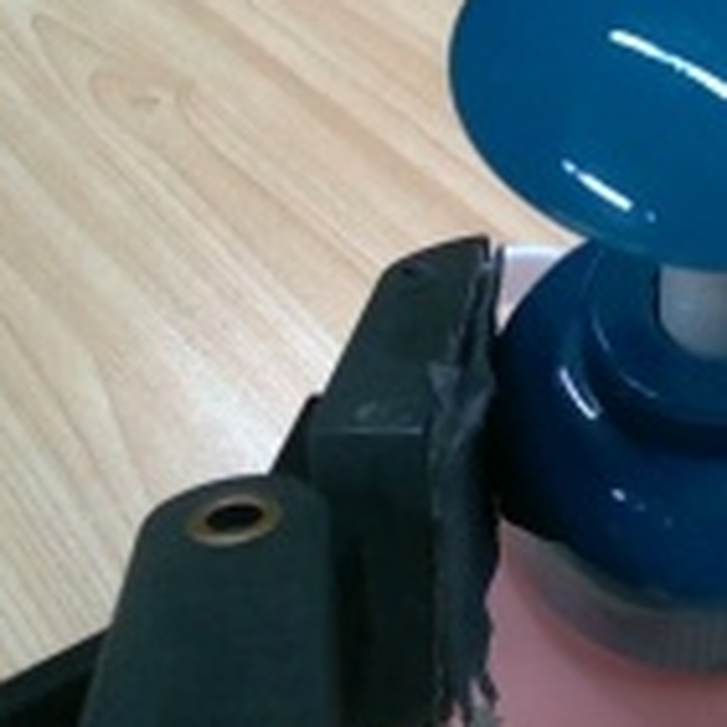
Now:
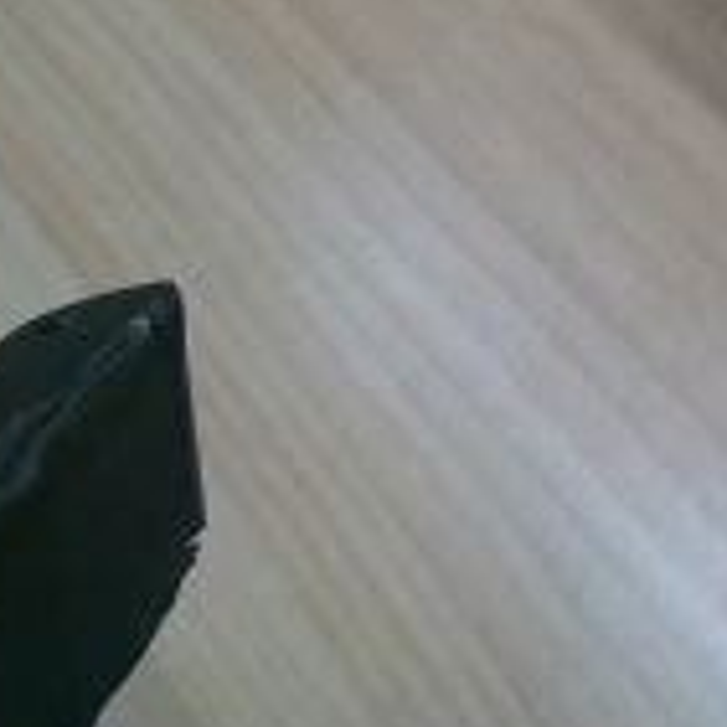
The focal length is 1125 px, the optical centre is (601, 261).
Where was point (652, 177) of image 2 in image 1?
out of view
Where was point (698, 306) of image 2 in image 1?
out of view
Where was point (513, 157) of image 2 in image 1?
out of view
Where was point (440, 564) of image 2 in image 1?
out of view
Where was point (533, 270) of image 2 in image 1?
out of view
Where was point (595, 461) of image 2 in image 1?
out of view
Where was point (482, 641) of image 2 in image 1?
out of view
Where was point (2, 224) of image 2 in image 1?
out of view
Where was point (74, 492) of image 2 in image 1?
on the gripper
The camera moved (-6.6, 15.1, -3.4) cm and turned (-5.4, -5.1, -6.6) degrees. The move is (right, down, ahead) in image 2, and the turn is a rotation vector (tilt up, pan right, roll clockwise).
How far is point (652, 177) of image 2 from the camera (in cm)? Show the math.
Same point in image 1: out of view, so can't triangulate
Estimated depth: about 24.1 cm
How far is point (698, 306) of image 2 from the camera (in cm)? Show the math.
Same point in image 1: out of view, so can't triangulate
Estimated depth: about 22.4 cm
